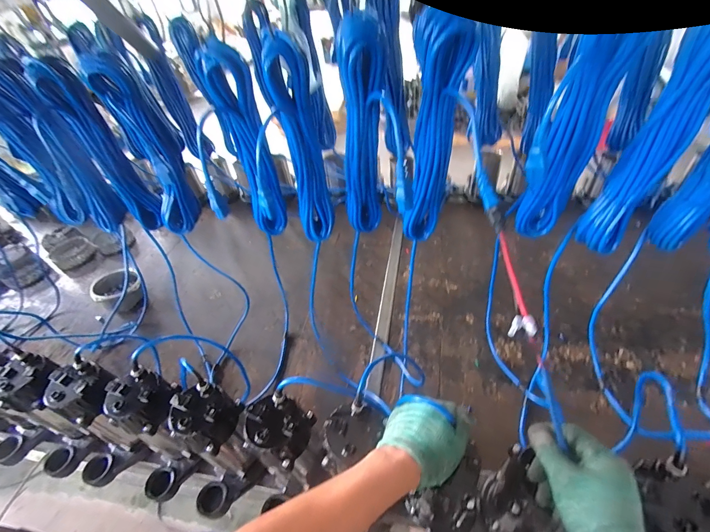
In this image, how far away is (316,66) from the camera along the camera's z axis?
0.758 m

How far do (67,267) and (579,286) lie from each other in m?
1.722

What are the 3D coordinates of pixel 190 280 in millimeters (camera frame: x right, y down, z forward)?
(-564, 50, 1138)

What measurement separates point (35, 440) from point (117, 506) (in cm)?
102.9

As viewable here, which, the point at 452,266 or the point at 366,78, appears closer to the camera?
the point at 366,78

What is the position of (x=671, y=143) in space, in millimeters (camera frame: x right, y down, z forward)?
(414, -160, 435)

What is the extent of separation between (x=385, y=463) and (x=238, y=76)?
1.809 ft

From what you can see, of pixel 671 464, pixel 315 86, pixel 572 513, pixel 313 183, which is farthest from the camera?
pixel 315 86

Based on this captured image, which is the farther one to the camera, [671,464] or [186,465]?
[186,465]

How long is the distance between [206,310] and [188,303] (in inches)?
3.54

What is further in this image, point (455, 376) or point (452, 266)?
point (452, 266)

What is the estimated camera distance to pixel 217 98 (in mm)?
502

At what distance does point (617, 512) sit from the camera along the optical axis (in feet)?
1.045

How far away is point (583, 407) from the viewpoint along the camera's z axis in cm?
68.3

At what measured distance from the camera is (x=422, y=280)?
0.998 metres

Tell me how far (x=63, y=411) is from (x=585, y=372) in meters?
1.042

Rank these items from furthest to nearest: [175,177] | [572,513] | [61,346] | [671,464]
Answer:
[61,346], [175,177], [671,464], [572,513]

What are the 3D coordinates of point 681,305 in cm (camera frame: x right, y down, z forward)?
(76.3, 9.3, 77.6)

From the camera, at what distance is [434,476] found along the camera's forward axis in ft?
1.280

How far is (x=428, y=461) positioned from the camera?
39.0 centimetres

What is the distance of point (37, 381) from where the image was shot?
0.618m

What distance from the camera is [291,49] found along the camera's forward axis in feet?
1.452
